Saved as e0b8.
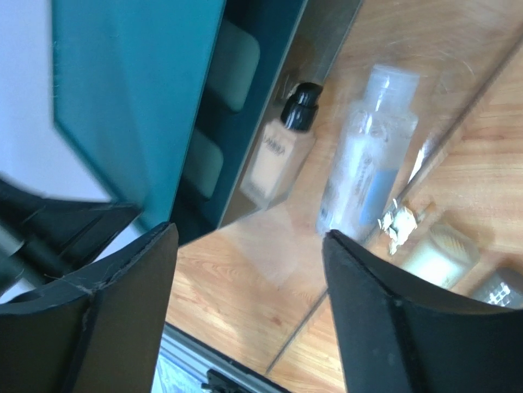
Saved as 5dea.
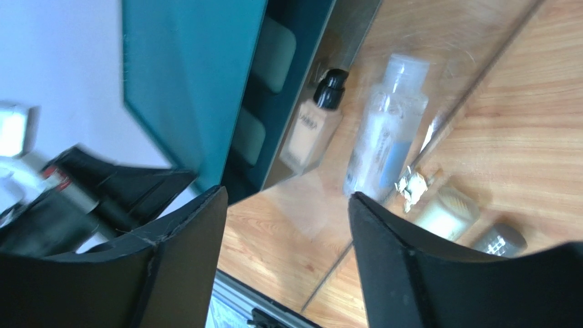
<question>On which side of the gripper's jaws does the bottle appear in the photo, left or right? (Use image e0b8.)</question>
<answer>right</answer>
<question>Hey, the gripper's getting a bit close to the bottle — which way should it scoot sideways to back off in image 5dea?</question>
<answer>left</answer>
